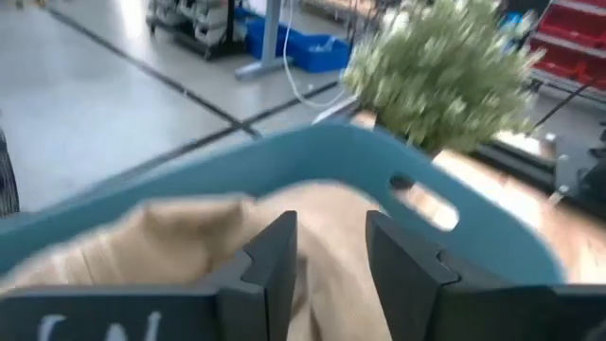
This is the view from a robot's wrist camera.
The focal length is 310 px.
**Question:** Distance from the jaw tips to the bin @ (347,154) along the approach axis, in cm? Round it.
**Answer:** 14

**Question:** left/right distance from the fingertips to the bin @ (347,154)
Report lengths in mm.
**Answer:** right 24

